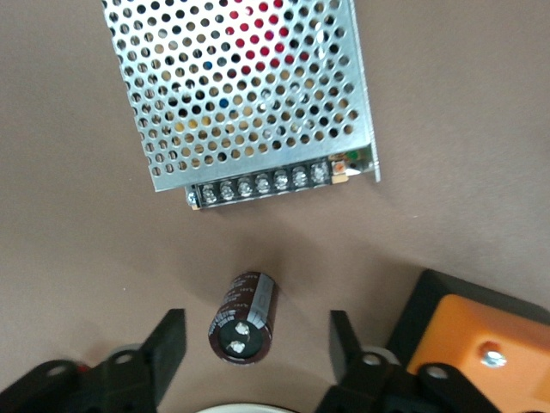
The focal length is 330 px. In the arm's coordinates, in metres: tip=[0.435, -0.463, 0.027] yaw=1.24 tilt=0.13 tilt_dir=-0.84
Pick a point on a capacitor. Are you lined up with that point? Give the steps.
Capacitor: at (245, 317)
Going straight down, the gripper lands at: (256, 336)
Offset right in the picture ≈ -0.002 m
Offset up in the picture ≈ 0.021 m
Picture right, in the arm's axes = (cos(yaw), sin(yaw)) = (cos(1.24), sin(1.24)) = (0.325, 0.946)
Picture up, in the arm's axes = (-sin(yaw), cos(yaw)) = (-0.946, 0.325)
Move = offset right * picture right + offset up * picture up = -0.002 * (0.325, 0.946) + 0.021 * (-0.946, 0.325) = (-0.021, 0.005) m
Target = tip + move = (0.435, -0.463) + (-0.021, 0.005) = (0.414, -0.458) m
Distance to move = sqrt((-0.021)^2 + 0.005^2) = 0.022 m
Lined up (within 0.02 m)? 0.022 >= 0.02, so no
